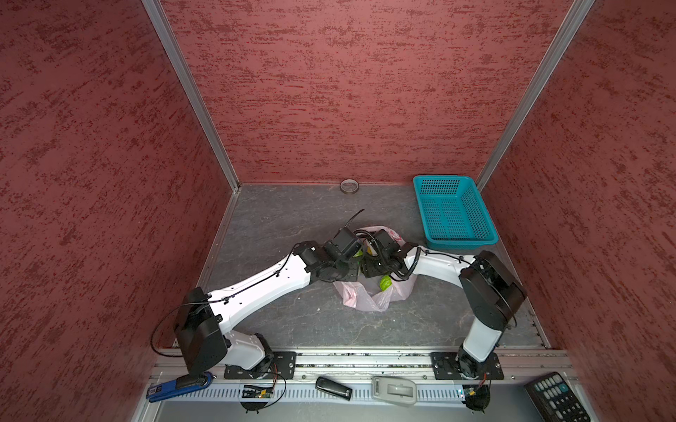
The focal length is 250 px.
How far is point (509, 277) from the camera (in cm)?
50.7
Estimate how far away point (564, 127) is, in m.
0.799
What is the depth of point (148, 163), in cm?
72.5
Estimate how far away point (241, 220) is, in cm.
110.5
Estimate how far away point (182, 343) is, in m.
0.438
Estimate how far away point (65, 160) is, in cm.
51.3
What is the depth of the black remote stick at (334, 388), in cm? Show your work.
Opposite edges: (316, 381), (352, 395)
True size ≈ 10.8 cm
Size in pixels = sqrt((352 - 316)^2 + (395 - 381)^2) = 39 px
Depth = focal length * true size / size in pixels = 250 * 10.8 / 39 = 69.2 cm
